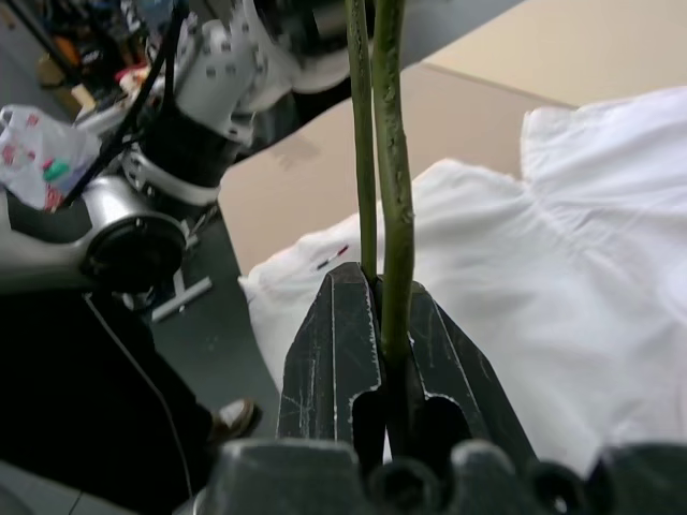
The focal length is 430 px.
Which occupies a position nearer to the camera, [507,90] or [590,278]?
[590,278]

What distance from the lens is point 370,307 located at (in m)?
0.07

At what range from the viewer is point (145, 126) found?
268 millimetres

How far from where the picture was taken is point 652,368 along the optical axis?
21.3cm

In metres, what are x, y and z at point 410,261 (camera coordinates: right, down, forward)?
(0.011, 0.001, 0.062)

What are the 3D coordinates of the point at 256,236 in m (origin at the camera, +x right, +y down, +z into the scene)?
(-0.094, -0.020, 0.490)

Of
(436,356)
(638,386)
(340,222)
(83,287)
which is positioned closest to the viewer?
(436,356)

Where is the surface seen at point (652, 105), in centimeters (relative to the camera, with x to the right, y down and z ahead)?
(28.0, -13.2, 37.7)

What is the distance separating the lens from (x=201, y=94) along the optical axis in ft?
0.81

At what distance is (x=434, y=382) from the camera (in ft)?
0.20

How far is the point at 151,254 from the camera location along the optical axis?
0.30m

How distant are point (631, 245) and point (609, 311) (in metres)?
0.06

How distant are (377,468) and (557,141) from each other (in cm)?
40.1

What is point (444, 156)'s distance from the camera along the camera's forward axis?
1.494 ft

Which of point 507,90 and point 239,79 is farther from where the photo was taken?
point 507,90

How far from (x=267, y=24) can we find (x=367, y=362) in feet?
0.68

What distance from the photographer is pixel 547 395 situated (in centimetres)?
23.7

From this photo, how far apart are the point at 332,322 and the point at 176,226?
26.0cm

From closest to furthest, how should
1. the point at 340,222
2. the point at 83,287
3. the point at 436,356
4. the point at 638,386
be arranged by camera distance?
the point at 436,356 < the point at 638,386 < the point at 83,287 < the point at 340,222

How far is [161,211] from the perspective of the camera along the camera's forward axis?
0.29m

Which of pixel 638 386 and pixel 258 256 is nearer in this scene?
pixel 638 386

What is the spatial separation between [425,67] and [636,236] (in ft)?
1.63
